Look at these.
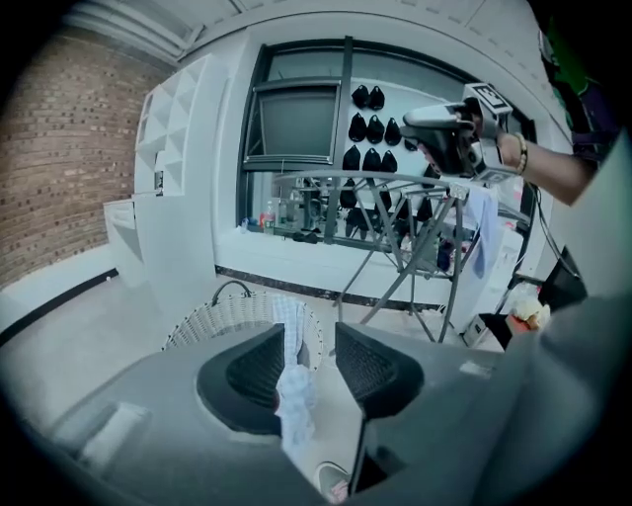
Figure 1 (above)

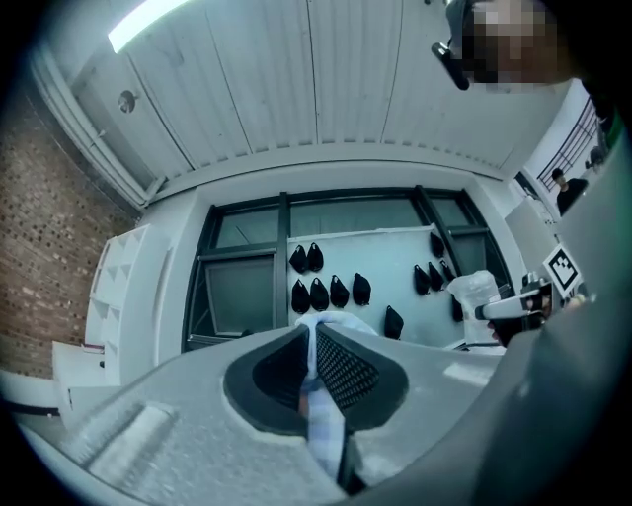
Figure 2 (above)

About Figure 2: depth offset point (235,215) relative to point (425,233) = 1.2 feet
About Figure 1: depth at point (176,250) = 2.6 feet
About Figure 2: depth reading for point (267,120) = 3.8 feet
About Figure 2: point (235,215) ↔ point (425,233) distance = 7.4 feet
